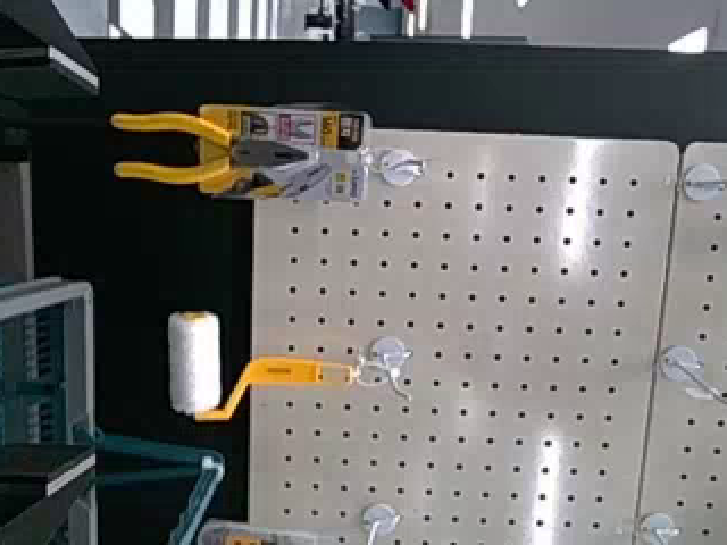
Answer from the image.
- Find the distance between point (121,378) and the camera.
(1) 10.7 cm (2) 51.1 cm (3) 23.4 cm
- 2
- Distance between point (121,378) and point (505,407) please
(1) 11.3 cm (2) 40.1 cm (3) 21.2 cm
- 2
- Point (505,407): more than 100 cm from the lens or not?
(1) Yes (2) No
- 2
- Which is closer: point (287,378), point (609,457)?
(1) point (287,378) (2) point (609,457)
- 1
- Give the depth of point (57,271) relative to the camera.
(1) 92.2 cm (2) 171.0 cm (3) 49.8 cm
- 3
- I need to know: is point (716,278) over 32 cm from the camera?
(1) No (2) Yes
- 2
